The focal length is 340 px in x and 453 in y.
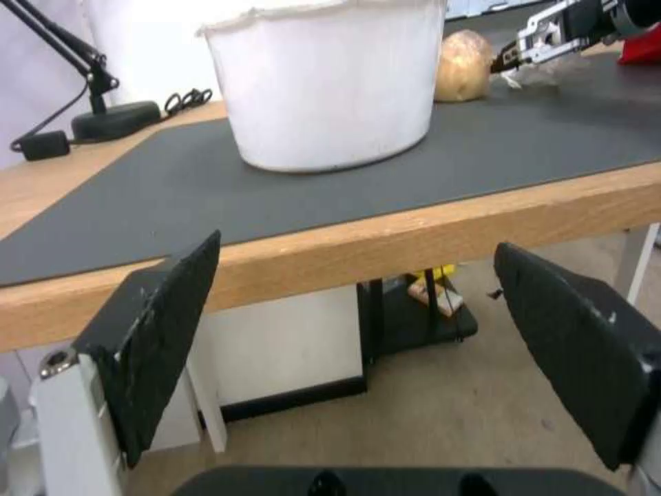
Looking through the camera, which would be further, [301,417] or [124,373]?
[301,417]

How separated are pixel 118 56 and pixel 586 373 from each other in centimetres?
90.7

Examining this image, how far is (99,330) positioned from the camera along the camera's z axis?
0.249ft

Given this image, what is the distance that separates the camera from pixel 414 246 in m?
0.187

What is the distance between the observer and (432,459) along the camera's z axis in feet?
3.049

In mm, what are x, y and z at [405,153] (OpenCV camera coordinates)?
(64, -60, 282)

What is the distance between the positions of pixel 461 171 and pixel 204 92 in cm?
66.3

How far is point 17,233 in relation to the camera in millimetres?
246

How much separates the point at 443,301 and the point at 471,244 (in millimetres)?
1127

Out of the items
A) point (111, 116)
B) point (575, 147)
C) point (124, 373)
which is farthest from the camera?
point (111, 116)

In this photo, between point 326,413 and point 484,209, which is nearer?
point 484,209

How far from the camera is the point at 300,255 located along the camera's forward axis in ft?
0.593

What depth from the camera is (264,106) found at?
0.841 feet

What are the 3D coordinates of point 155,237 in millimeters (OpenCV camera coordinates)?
(-108, -5, 210)

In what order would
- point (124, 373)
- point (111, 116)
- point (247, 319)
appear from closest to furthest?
point (124, 373) < point (111, 116) < point (247, 319)

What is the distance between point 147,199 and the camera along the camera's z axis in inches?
10.64

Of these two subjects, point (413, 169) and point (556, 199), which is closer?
point (556, 199)

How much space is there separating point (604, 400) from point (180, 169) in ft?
1.093

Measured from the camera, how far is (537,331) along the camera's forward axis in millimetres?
100

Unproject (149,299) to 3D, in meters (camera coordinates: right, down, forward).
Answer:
(-0.045, 0.010, 0.084)

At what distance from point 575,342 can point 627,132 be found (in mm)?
253

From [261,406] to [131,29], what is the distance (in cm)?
86.0

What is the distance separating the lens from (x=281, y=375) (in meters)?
1.093
